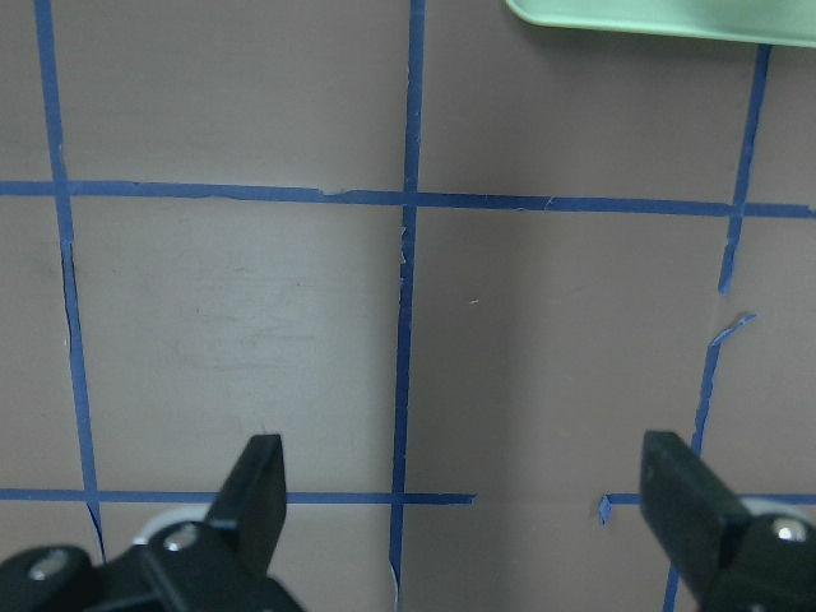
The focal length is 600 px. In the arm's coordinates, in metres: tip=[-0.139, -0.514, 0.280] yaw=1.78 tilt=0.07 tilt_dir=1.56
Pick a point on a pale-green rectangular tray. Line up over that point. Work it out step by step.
Pale-green rectangular tray: pixel (778, 22)
Where the gripper would land: (416, 273)
Offset right in the picture ≈ 0.249 m
Offset up in the picture ≈ 0.166 m
Picture right, in the arm's axes = (cos(yaw), sin(yaw)) = (cos(1.78), sin(1.78)) = (-0.208, 0.978)
Picture up, in the arm's axes = (-sin(yaw), cos(yaw)) = (-0.978, -0.208)
Move = offset right × picture right + offset up × picture up = 0.249 × (-0.208, 0.978) + 0.166 × (-0.978, -0.208) = (-0.214, 0.209) m
Goal = tip + move = (-0.139, -0.514) + (-0.214, 0.209) = (-0.353, -0.305) m
Length of the move = √((-0.214)² + 0.209²) = 0.299 m
Lined up before the move (within 0.02 m)? 0.299 ≥ 0.02, so no
